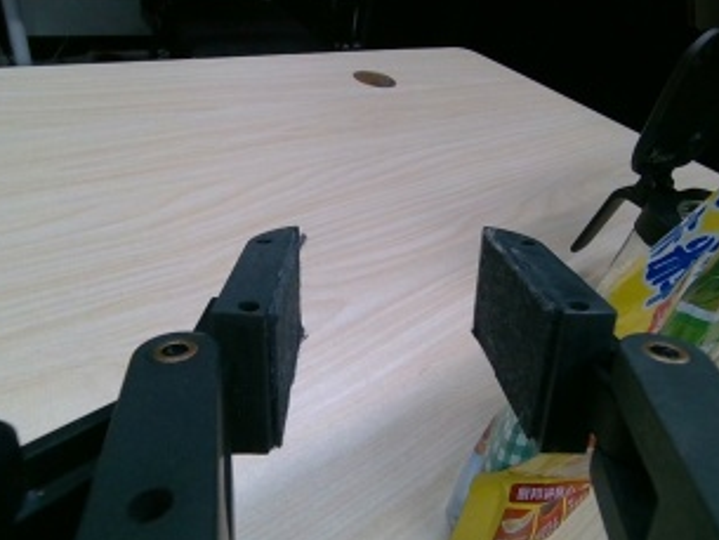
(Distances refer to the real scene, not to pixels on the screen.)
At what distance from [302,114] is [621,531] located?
1.454ft

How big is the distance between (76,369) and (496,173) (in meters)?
0.36

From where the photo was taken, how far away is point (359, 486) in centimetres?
20.5

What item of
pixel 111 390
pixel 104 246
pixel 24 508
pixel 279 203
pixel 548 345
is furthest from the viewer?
pixel 279 203

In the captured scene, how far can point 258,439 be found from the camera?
0.08 meters

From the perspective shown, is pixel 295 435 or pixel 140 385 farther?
pixel 295 435

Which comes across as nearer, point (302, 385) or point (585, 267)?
point (302, 385)

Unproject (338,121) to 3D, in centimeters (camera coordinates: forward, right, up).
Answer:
(46.7, -1.9, 13.5)

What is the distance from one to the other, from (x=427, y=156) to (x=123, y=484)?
42.5 cm

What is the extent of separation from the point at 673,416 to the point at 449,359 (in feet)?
0.69

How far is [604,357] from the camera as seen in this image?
0.08 meters

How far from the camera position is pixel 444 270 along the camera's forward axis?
12.90 inches

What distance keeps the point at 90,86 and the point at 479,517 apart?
44.2 centimetres

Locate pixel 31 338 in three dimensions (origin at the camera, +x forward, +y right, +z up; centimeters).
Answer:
(22.7, -14.7, -3.1)

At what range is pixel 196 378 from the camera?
67mm

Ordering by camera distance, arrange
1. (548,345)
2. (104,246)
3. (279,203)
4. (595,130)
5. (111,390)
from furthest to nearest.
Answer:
(595,130)
(279,203)
(104,246)
(111,390)
(548,345)

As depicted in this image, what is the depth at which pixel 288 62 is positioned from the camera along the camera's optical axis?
22.22 inches

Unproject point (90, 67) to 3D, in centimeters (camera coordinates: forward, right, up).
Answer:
(45.7, -24.2, 18.3)

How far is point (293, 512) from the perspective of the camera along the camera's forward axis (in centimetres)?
19.2

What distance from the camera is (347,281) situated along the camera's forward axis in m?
0.30

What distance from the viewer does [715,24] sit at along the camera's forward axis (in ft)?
0.85

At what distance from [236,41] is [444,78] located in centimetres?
75.1

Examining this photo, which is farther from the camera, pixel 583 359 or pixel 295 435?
pixel 295 435
